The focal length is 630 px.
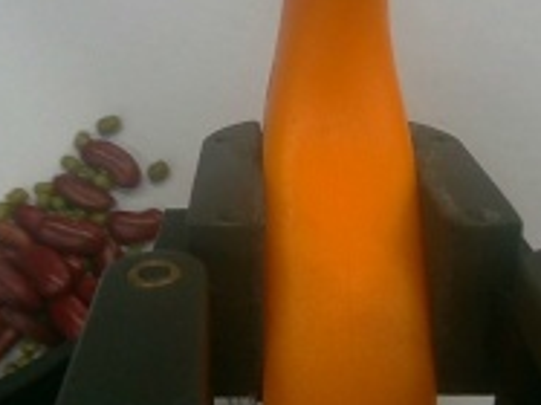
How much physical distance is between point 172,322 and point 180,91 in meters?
0.11

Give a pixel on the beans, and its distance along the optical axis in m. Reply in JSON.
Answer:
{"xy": [47, 256], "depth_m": 0.151}

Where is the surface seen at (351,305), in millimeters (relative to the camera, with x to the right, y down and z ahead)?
(10, 13, 78)

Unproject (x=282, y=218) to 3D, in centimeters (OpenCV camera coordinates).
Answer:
(0.2, 0.2, 8.4)

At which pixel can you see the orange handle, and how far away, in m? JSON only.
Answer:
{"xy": [339, 270], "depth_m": 0.080}

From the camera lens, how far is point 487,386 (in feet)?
0.26

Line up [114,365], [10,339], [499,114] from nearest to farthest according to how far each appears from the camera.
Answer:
1. [114,365]
2. [10,339]
3. [499,114]

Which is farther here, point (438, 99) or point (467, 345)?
point (438, 99)

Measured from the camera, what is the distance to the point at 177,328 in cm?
6.4

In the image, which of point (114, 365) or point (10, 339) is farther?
point (10, 339)

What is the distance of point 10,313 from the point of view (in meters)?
0.15

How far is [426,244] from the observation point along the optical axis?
83 millimetres

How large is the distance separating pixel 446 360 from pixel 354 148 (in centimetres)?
2.9

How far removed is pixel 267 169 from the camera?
3.48 inches

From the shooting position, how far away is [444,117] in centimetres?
16.9

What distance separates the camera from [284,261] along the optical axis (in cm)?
8.1

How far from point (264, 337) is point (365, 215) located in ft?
0.07

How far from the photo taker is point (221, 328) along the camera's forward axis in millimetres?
77

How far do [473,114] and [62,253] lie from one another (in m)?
0.11
